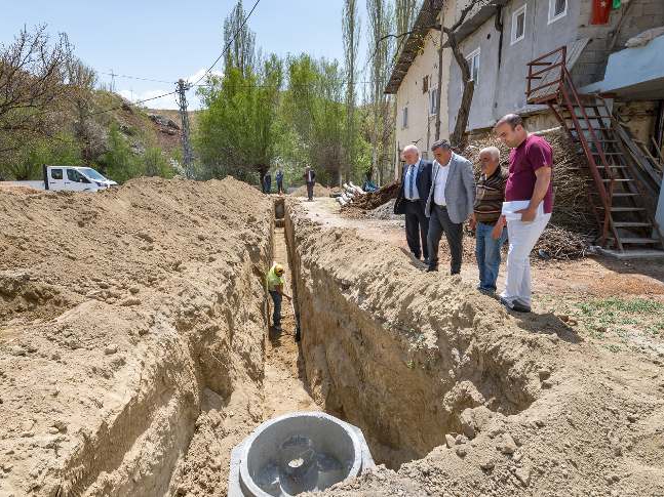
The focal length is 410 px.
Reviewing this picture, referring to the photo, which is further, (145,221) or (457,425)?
(145,221)

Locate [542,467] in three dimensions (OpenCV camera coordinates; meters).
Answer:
(1.15, 1.20, 2.22)

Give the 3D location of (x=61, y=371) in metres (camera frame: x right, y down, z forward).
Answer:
(-1.89, 0.86, 2.87)

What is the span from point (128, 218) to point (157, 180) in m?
3.28

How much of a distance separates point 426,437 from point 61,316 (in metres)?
3.53

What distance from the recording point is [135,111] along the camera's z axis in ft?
154

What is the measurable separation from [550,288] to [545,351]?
2.61m

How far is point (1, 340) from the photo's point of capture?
3.35 meters

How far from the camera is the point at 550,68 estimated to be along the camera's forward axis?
29.2 feet

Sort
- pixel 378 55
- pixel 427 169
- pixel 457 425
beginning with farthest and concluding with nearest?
pixel 378 55, pixel 427 169, pixel 457 425

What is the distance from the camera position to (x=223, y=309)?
527 centimetres

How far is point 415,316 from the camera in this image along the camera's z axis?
13.7 ft

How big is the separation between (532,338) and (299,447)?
2.31 metres

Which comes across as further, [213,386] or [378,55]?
[378,55]

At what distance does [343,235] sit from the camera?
7.45 m

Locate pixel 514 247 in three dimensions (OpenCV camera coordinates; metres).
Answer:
(1.64, -0.01, 3.64)

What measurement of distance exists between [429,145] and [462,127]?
6757 millimetres

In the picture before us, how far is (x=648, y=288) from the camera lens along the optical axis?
523cm

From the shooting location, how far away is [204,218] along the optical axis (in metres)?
8.46

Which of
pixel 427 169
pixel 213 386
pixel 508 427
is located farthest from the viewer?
pixel 427 169

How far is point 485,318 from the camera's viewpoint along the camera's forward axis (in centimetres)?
351

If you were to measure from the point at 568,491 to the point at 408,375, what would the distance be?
208 centimetres

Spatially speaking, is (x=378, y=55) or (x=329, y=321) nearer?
(x=329, y=321)
